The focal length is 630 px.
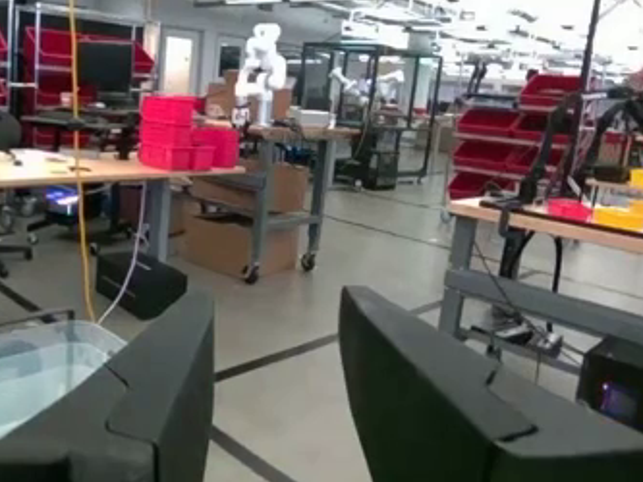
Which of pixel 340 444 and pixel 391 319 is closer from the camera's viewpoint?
pixel 391 319

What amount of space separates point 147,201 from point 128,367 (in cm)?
336.2

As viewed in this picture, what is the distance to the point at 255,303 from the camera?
340.9 centimetres

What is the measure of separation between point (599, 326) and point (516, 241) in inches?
26.62

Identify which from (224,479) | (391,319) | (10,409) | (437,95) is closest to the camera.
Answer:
(391,319)

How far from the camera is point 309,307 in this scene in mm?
3476

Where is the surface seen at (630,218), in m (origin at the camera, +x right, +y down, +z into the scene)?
(1.088, -0.086, 2.440)

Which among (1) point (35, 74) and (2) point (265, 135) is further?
(1) point (35, 74)

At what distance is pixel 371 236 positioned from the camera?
5.115 metres

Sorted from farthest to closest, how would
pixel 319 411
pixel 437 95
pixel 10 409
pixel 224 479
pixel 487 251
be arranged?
pixel 437 95 > pixel 487 251 > pixel 319 411 > pixel 224 479 > pixel 10 409

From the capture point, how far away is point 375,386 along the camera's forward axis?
0.299ft

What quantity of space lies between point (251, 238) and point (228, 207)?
0.795ft

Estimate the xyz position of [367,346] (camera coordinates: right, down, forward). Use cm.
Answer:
(0.6, 1.5, 9.4)

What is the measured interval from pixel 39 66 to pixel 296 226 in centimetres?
223.4

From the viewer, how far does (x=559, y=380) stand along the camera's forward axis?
2.838 m

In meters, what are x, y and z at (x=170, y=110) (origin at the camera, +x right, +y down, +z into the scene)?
(-0.718, -0.620, 2.871)

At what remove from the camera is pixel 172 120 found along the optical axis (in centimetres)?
287.0

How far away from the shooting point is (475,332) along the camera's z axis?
282.1cm

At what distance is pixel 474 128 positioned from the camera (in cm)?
556.1

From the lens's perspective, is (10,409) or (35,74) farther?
(35,74)

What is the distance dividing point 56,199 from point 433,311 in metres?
2.279

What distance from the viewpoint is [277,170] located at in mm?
3680

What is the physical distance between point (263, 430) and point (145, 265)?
4.123 feet
